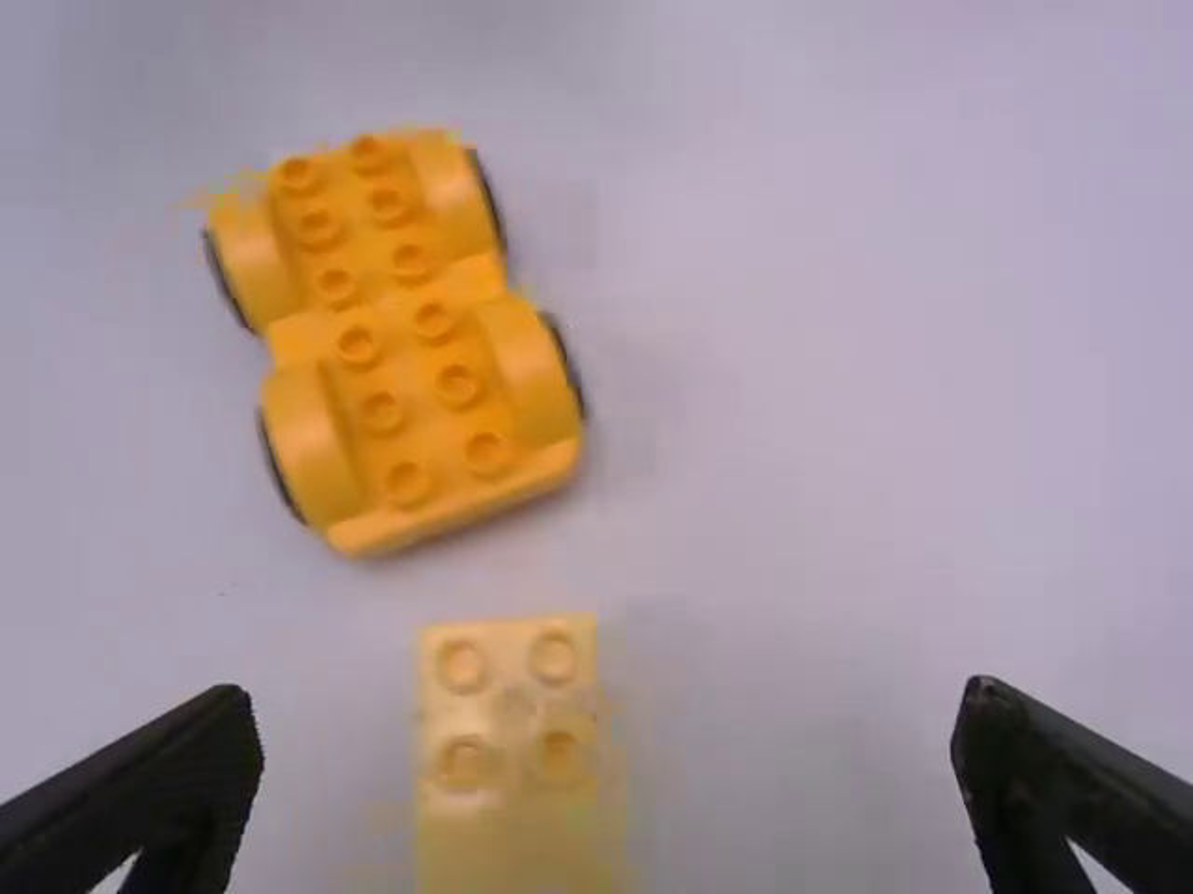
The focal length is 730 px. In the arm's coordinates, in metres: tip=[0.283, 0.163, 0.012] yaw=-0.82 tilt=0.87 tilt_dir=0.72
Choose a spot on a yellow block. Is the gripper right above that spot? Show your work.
Yellow block: pixel (519, 781)
Spot straight below the gripper: (597, 737)
Gap right in the image ≈ -0.013 m
Gap up in the image ≈ -0.007 m
Image right, in the arm's axes = (cos(yaw), sin(yaw)) = (cos(-0.82), sin(-0.82)) = (0.682, -0.731)
Image up, in the arm's axes = (-sin(yaw), cos(yaw)) = (0.731, 0.682)
Move = gap right × image right + gap up × image up = -0.013 × (0.682, -0.731) + (-0.007) × (0.731, 0.682) = (-0.014, 0.005) m
Target = tip + move = (0.283, 0.163) + (-0.014, 0.005) = (0.269, 0.168) m
Distance to move = √((-0.014)² + 0.005²) = 0.015 m
Lined up (within 0.02 m)? 0.015 < 0.02, so yes
